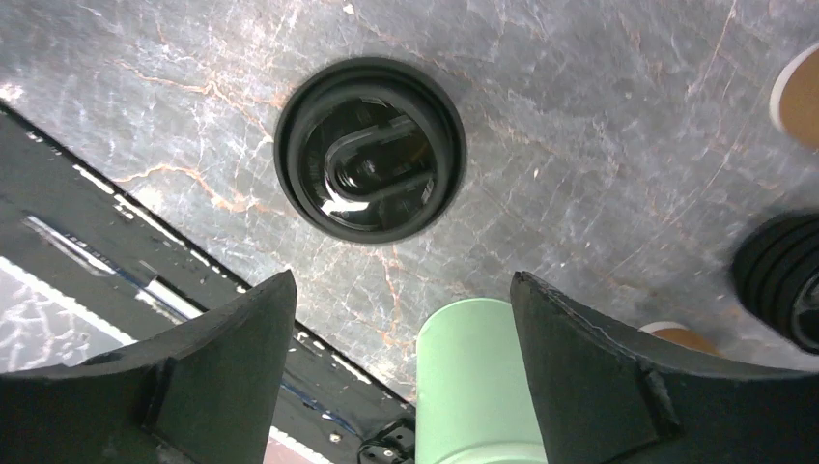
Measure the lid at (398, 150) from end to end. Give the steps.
Actual span ≈ 8.7 cm
Edges: (274, 150), (465, 150)
Span in the image = 465 - 274 = 191 px
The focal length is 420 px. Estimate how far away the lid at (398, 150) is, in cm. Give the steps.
Distance = focal length * actual span / span in the image = 420 * 8.7 / 191 = 19.1 cm
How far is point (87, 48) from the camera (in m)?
0.267
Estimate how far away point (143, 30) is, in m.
0.262
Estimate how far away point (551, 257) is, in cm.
32.3
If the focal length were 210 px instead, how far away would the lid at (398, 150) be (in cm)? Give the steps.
Distance = focal length * actual span / span in the image = 210 * 8.7 / 191 = 9.6 cm
